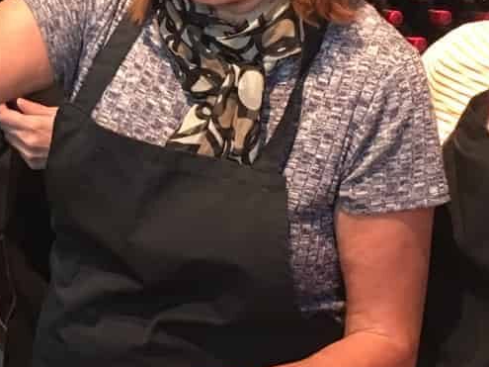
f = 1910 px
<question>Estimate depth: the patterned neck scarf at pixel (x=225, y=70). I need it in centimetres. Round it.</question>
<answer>About 214 centimetres</answer>
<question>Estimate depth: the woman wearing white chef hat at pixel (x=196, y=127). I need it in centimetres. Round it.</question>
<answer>About 213 centimetres</answer>
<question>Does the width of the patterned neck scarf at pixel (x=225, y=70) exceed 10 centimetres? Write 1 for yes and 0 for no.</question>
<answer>1</answer>
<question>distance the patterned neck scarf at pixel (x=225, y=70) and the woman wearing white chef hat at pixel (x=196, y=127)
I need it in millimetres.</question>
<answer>About 73 millimetres</answer>
